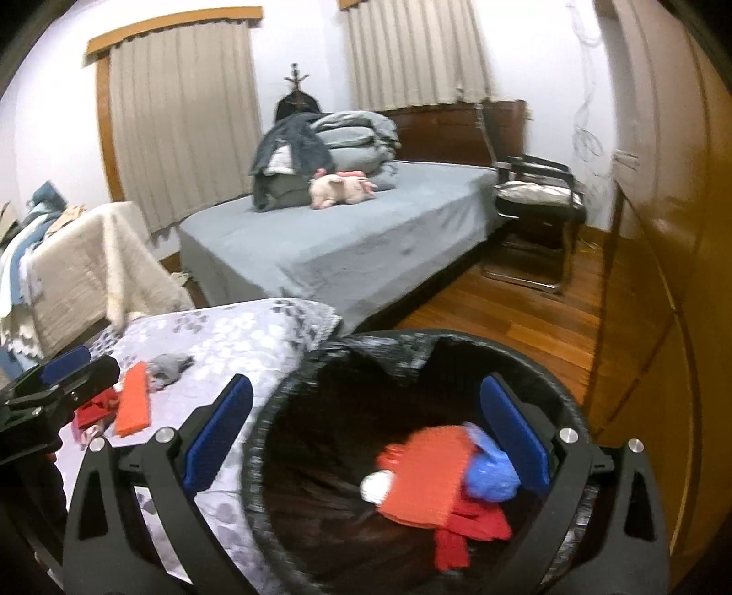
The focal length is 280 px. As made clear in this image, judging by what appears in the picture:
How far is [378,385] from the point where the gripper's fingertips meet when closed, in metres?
0.215

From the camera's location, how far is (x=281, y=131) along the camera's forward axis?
128.6 cm

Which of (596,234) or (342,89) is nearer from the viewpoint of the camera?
(596,234)

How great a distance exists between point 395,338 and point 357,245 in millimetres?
607

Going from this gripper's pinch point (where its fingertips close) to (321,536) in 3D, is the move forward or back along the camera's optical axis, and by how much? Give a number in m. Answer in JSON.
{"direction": "forward", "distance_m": 0.058}

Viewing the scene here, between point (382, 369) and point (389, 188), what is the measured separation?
4.210 feet

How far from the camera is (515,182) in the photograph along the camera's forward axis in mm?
1209

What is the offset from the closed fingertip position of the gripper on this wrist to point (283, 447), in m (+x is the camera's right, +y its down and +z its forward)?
(-0.086, 0.112, 0.116)

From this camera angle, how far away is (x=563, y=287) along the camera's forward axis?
1.224 m

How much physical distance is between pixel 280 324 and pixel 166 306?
498mm

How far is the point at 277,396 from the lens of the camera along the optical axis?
27.1 centimetres

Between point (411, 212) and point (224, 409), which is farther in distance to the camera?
point (411, 212)

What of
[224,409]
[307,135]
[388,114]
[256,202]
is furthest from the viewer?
[388,114]

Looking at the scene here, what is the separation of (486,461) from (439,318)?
96.0 cm

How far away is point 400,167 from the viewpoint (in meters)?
2.025

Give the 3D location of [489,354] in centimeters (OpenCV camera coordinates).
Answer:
(14.6, 6.6, 31.3)

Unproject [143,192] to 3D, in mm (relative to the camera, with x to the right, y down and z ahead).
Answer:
(-1960, -940, 1725)

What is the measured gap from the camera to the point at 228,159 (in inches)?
86.95

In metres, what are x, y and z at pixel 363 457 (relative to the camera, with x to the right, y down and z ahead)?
(-0.007, 0.214, 0.340)

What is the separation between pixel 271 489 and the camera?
19.3cm

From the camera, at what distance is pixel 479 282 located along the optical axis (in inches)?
54.88

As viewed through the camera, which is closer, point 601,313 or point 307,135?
point 601,313

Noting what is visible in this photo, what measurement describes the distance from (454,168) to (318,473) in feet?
6.693

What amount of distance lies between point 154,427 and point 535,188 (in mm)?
1585

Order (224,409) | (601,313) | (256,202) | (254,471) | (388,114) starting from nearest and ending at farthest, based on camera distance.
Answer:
(224,409)
(254,471)
(601,313)
(256,202)
(388,114)

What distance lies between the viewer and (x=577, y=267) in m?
1.395

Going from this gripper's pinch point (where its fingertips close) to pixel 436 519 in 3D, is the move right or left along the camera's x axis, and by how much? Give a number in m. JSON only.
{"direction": "right", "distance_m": 0.070}
